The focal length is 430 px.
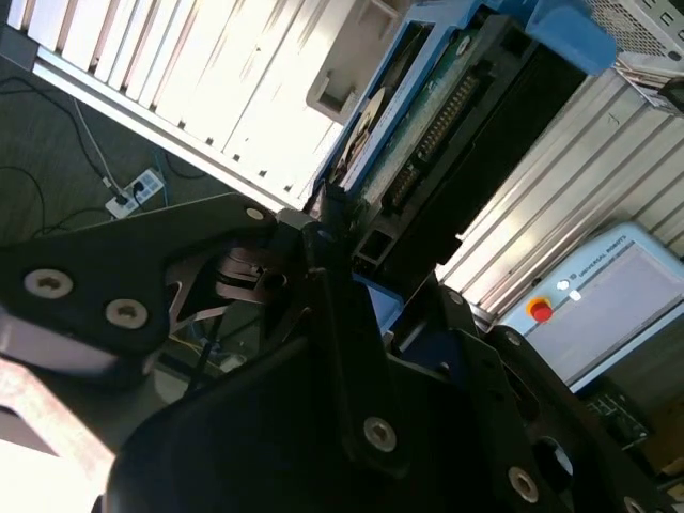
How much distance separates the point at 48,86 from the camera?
1295 millimetres

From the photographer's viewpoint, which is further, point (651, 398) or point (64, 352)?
point (651, 398)

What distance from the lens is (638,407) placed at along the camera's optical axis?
1967mm

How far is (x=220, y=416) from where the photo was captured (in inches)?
2.54

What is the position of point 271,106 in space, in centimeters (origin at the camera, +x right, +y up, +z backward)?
(-8.6, 18.5, -53.3)

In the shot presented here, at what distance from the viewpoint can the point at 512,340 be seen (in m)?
0.12

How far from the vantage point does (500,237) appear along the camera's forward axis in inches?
24.67

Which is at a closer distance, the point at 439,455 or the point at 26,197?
the point at 439,455

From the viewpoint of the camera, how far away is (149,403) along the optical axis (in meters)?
0.07

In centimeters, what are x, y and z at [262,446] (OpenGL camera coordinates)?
(-1.2, -2.9, -6.4)

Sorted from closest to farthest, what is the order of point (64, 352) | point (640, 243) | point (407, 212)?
point (64, 352)
point (407, 212)
point (640, 243)

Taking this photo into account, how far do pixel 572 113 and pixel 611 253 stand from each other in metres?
0.21

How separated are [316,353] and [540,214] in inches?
23.76

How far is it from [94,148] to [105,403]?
5.193 ft

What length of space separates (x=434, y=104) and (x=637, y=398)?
2.40m

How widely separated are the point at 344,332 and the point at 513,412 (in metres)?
0.04

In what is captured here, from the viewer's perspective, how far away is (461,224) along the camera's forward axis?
0.12 metres

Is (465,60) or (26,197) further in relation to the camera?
(26,197)

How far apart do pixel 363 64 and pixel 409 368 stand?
0.47 meters

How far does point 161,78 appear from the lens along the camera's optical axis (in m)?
0.52

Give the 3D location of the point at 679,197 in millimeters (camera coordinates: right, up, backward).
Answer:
(479, 79, -592)

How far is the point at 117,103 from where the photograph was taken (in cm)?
53.4

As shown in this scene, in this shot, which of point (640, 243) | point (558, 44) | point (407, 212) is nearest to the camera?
point (558, 44)
